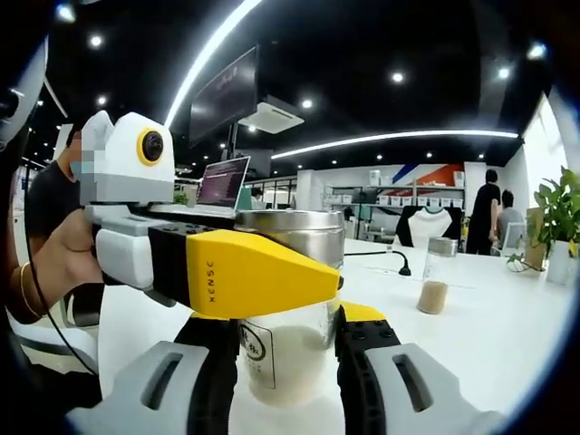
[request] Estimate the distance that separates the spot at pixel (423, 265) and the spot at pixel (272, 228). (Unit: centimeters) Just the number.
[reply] 66.9
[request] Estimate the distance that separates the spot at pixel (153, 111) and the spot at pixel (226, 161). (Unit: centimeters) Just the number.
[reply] 373.5
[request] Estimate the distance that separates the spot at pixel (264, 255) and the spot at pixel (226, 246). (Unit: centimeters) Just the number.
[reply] 1.1
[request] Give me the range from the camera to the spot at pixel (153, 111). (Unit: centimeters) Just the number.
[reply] 279.8
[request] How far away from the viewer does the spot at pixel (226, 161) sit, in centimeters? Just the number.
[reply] 84.5
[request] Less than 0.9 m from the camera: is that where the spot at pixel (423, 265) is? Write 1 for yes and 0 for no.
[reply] 1
